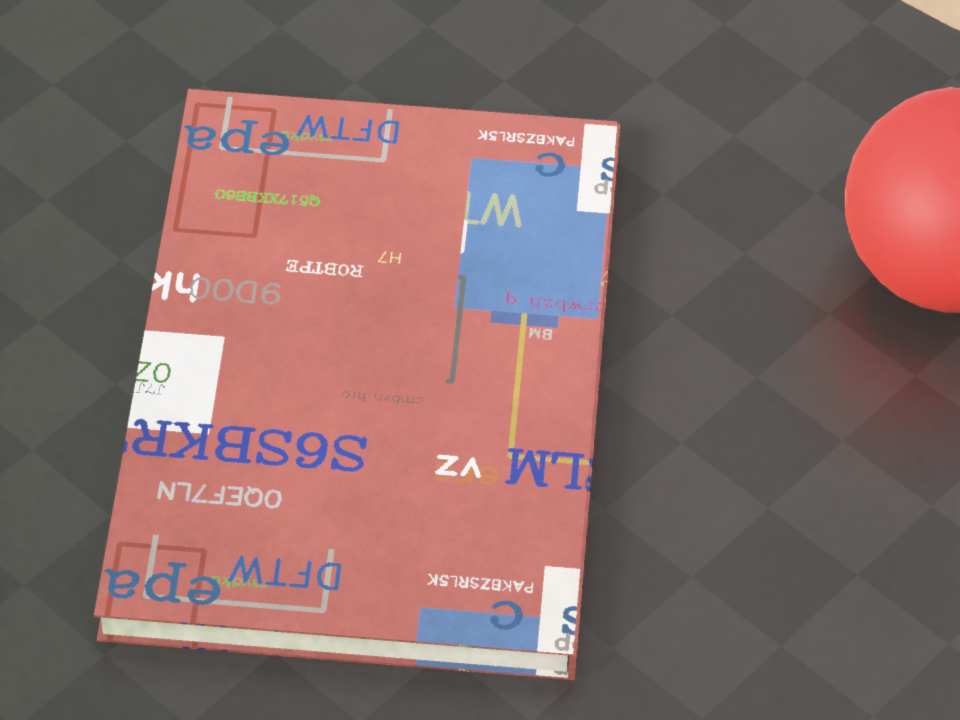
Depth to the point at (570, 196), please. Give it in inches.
44.9 inches

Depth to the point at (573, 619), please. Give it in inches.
41.1 inches

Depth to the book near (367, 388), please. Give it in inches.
43.0 inches

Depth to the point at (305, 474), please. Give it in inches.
42.2 inches

